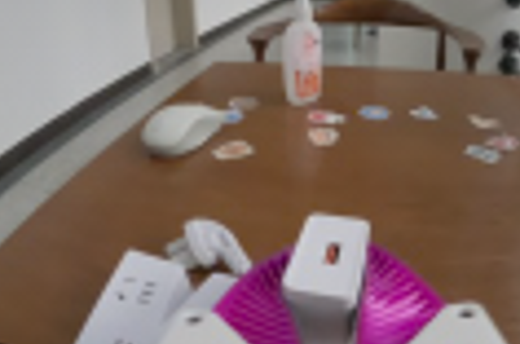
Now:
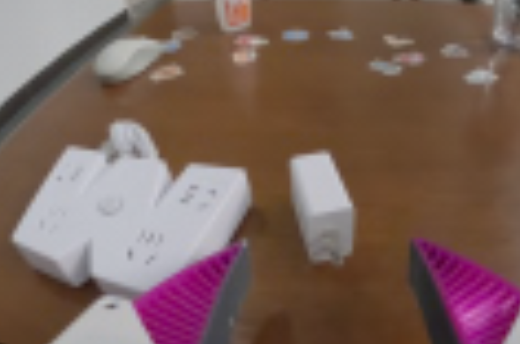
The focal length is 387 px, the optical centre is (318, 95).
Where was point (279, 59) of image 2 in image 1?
[363, 141]
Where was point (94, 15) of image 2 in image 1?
[117, 67]
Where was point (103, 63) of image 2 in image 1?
[153, 133]
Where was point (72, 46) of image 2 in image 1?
[93, 94]
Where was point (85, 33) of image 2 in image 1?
[107, 82]
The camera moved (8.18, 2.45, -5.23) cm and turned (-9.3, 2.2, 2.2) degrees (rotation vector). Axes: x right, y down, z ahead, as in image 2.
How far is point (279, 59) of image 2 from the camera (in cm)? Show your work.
In image 1: (363, 141)
Lens distortion: small
With the camera's turn undone = (363, 141) rotated by (9.3, -2.2, -2.2) degrees = (348, 76)
Parallax in x = 348 - 279 = 69 px
Pixels from centre = 348 - 318 = 30 px
Depth = (focal length * move right - pixels from centre * move ahead) / parallax = (387 * 8.18 - 30 * (-5.23)) / 69 = (3165.66 - (-156.9)) / 69 = 3322.56 / 69 = 48.2 cm
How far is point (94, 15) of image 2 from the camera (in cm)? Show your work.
In image 1: (117, 67)
Lens distortion: too large to triangulate
Depth by eye: about 243.9 cm
